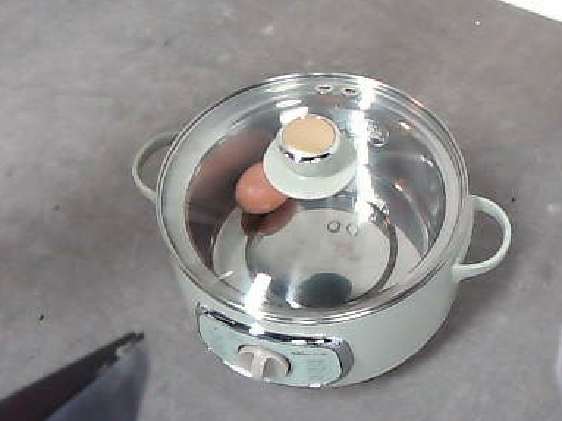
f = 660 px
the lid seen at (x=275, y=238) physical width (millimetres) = 235
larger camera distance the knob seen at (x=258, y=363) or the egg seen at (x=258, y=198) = egg
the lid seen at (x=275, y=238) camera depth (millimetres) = 609
